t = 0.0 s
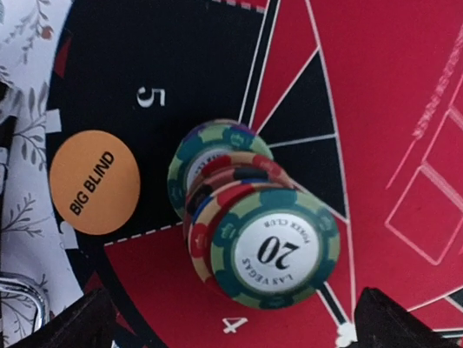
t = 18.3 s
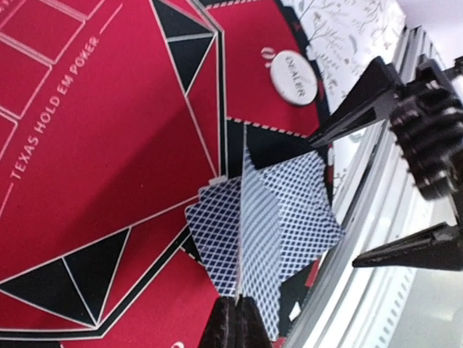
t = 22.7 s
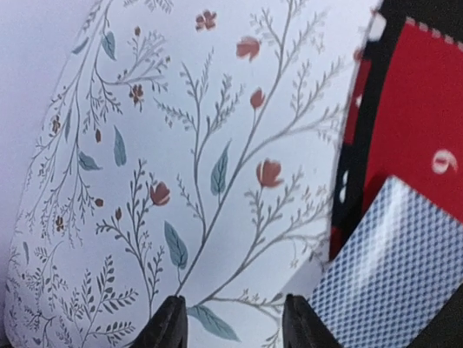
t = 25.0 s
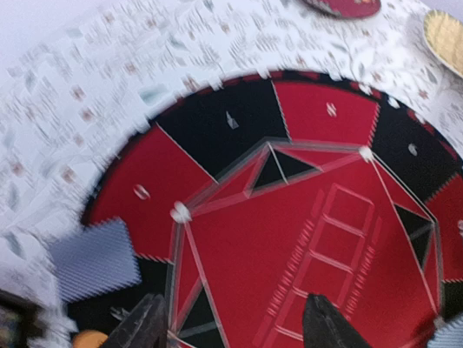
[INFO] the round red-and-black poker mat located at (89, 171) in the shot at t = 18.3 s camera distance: 0.144 m.
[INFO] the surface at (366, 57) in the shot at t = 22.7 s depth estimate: 0.132 m.
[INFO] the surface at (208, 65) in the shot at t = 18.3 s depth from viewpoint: 0.190 m.
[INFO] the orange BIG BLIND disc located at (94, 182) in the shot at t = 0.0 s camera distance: 0.127 m.
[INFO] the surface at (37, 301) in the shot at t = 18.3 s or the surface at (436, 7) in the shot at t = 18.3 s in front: The surface at (37, 301) in the shot at t = 18.3 s.
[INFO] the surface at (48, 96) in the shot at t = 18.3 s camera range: 0.135 m.
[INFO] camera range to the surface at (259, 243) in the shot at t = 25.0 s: 0.262 m.
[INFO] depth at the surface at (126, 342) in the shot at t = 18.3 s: 0.138 m.
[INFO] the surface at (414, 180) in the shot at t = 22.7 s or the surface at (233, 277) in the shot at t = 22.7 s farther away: The surface at (233, 277) in the shot at t = 22.7 s.
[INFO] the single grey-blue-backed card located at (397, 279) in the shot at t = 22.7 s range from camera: 0.121 m.
